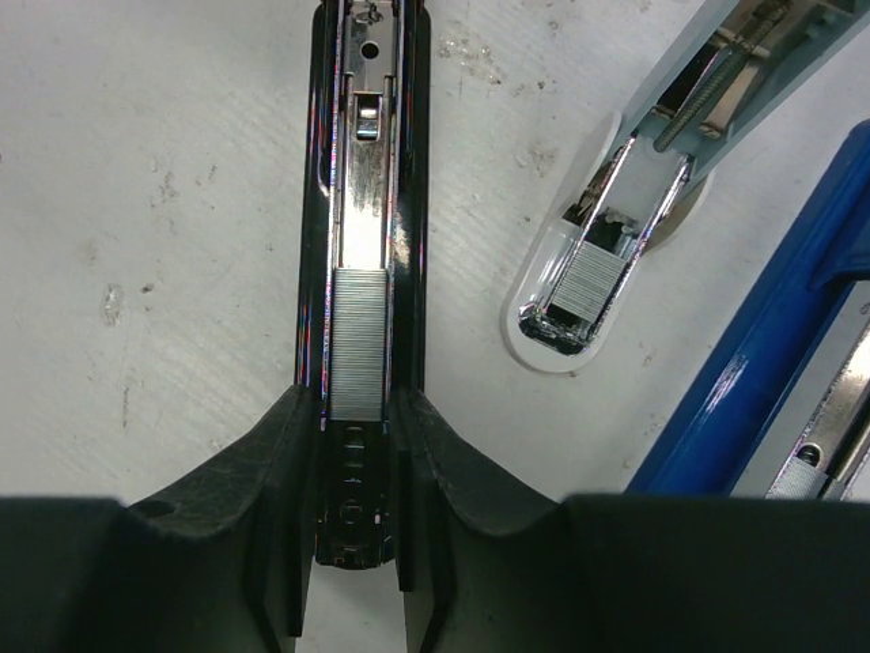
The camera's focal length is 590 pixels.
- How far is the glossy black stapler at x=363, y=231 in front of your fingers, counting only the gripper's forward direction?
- Depth-wise, along the approach, the glossy black stapler at x=363, y=231 lies in front of the fingers by 2.7 cm.
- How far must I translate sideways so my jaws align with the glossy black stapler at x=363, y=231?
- Laterally, the glossy black stapler at x=363, y=231 lies away from the gripper tips by 0.3 cm right.
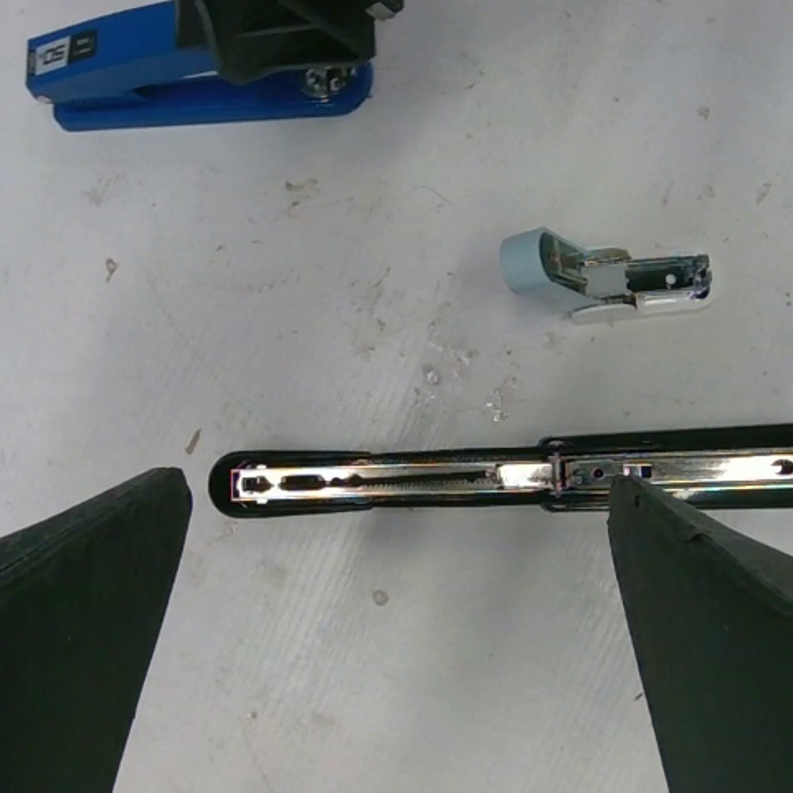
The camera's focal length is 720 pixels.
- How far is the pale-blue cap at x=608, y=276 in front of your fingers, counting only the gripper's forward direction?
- Depth-wise, along the approach, the pale-blue cap at x=608, y=276 lies in front of the fingers by 14.9 cm.
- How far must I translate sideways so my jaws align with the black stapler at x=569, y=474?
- Laterally, the black stapler at x=569, y=474 lies away from the gripper tips by 6.4 cm right.
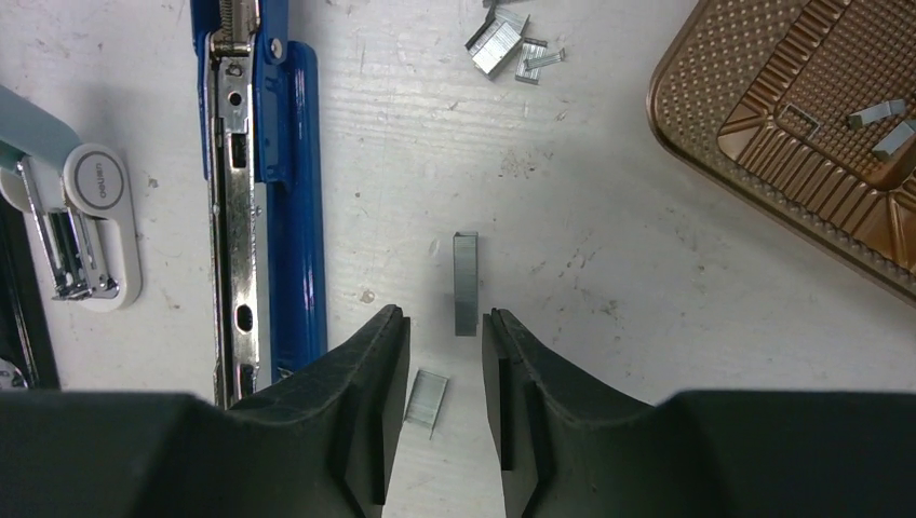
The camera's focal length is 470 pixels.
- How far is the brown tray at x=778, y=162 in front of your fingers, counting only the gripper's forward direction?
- Depth-wise, along the approach, the brown tray at x=778, y=162 lies in front of the fingers by 3.7 cm.
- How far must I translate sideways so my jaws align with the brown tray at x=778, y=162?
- Laterally, the brown tray at x=778, y=162 lies away from the gripper tips by 10.7 cm right.
